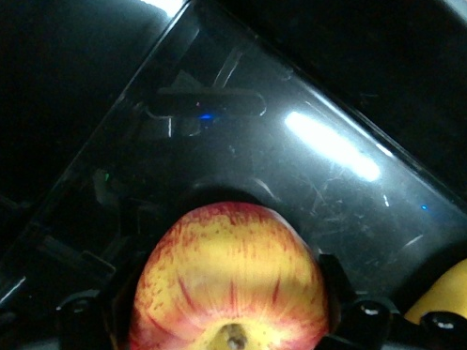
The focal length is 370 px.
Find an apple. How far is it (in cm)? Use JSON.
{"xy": [231, 293], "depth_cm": 11.5}
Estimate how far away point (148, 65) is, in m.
0.163
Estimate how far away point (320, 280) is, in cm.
13.2
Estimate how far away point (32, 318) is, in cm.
16.9
